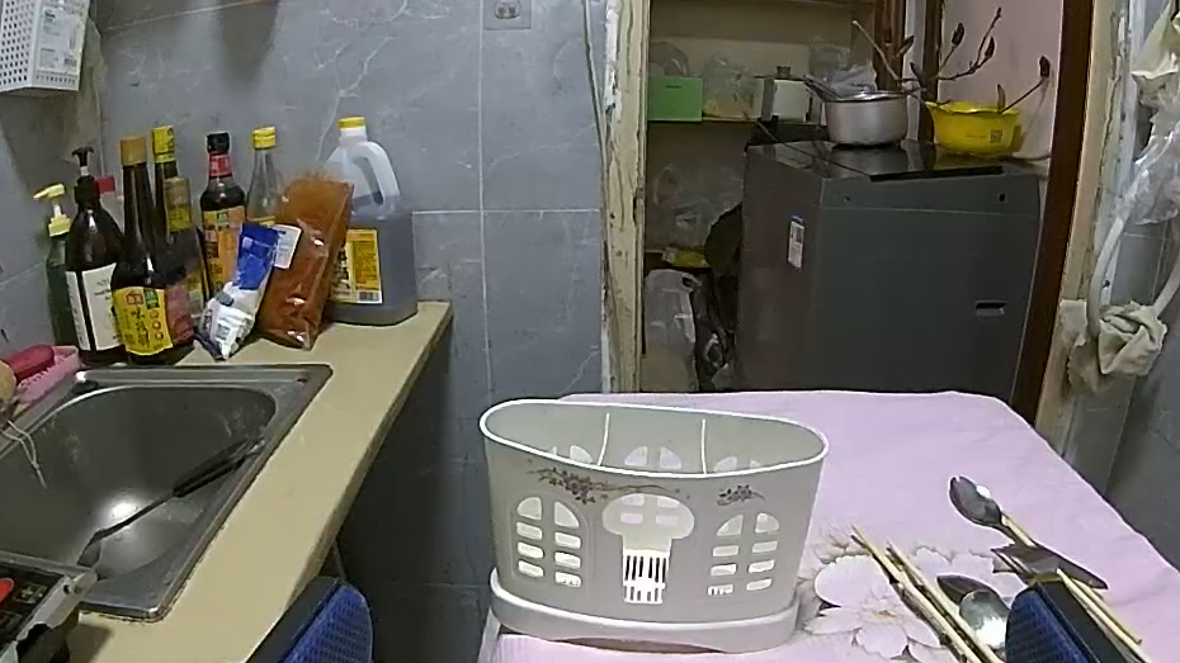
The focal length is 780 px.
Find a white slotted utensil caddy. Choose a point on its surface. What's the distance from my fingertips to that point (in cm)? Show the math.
Where the fingertips would meet: pixel (687, 569), depth ≈ 13.1 cm
White slotted utensil caddy: pixel (635, 520), depth ≈ 40.4 cm
Forward = object depth - fingertip depth = 40.4 - 13.1 = 27.3 cm
Right of the fingertips ≈ -2.8 cm
Down from the fingertips ≈ 4.6 cm
Distance = sqrt(forward^2 + right^2 + down^2) = sqrt(27.3^2 + (-2.8)^2 + 4.6^2) = 27.8 cm
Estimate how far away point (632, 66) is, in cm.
94.4
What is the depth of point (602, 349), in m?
1.064
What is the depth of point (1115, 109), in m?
1.002
